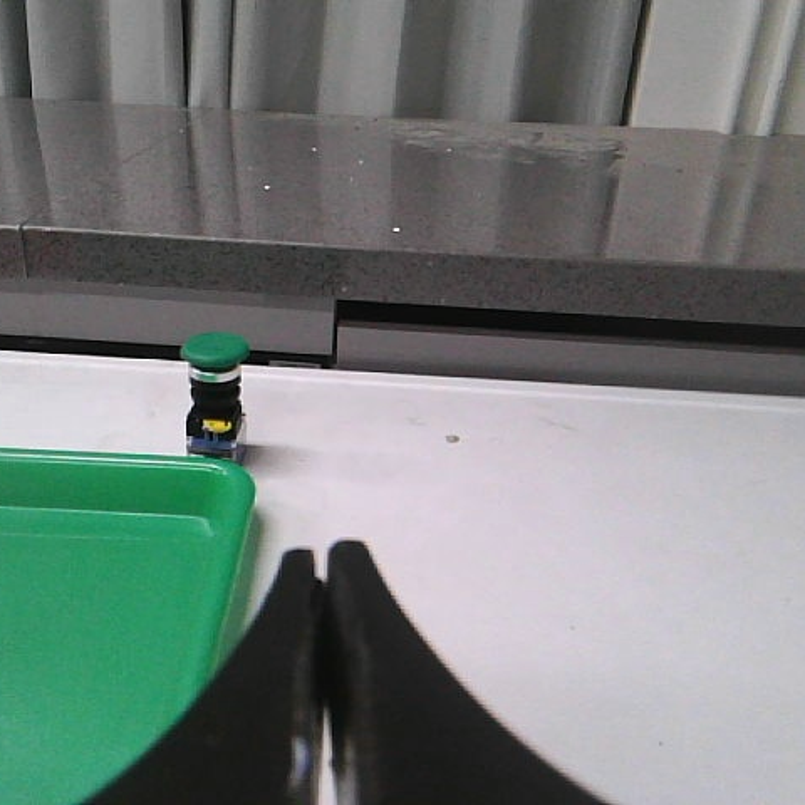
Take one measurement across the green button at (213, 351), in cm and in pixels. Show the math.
Physical size ≈ 3.7 cm
Endpoints: (181, 351), (249, 351)
Size in the image = 249 - 181 = 68 px
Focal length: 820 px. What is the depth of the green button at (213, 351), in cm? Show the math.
Distance from the camera = focal length · physical size / size in the image = 820 · 3.7 / 68 = 44.6 cm
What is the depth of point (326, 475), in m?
0.490
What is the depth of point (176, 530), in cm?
43.8
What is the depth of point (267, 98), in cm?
110.5
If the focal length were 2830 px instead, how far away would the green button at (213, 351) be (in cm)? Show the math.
Distance from the camera = focal length · physical size / size in the image = 2830 · 3.7 / 68 = 154.0 cm
